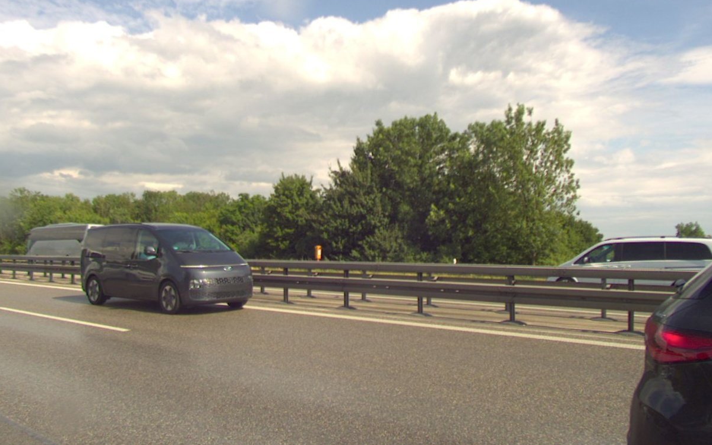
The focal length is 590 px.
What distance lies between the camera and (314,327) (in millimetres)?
10281

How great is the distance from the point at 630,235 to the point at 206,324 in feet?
30.5

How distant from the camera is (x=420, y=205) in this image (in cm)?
4661

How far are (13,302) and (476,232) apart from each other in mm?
32173

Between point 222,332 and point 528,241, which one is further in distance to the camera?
point 528,241

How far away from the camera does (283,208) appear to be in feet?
165

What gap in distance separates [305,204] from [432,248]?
12.0m

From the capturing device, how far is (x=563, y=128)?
125 ft

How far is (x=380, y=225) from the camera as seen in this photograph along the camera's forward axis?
153 feet

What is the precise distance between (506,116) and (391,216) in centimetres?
1122

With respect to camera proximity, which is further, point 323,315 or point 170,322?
point 323,315

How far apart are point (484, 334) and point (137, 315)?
24.0 feet

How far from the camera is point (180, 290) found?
12232mm

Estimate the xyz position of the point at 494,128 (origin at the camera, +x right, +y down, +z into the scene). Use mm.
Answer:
(9555, -6297, 41692)

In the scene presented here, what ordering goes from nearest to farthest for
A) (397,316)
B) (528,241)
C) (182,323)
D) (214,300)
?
1. (182,323)
2. (397,316)
3. (214,300)
4. (528,241)

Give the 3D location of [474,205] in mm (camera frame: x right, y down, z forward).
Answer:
(7826, -1075, 39666)

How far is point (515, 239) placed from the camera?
40258mm

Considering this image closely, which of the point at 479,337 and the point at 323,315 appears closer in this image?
the point at 479,337

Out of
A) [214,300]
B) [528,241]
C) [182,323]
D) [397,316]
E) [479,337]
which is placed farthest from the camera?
[528,241]

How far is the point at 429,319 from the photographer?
38.5 feet

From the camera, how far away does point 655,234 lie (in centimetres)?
266

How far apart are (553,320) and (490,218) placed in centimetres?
2808

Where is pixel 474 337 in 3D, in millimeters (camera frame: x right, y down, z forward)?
(1827, 1714, 9197)
